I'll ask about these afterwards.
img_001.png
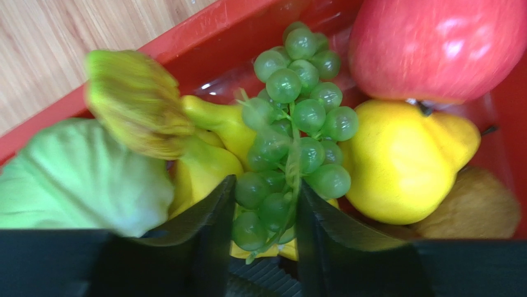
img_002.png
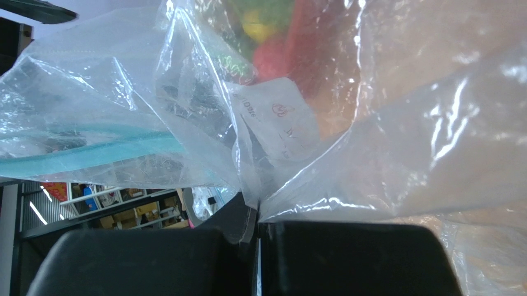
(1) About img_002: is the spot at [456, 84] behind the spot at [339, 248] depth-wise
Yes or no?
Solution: Yes
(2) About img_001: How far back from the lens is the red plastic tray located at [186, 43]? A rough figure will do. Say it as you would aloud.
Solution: Fourteen centimetres
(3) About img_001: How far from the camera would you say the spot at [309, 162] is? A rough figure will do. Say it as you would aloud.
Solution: Thirteen centimetres
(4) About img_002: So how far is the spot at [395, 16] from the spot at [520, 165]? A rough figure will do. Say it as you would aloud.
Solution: Seventeen centimetres
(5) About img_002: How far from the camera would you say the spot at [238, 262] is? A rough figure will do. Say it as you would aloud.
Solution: Five centimetres
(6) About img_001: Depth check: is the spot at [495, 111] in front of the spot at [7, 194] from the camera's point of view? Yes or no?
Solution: No
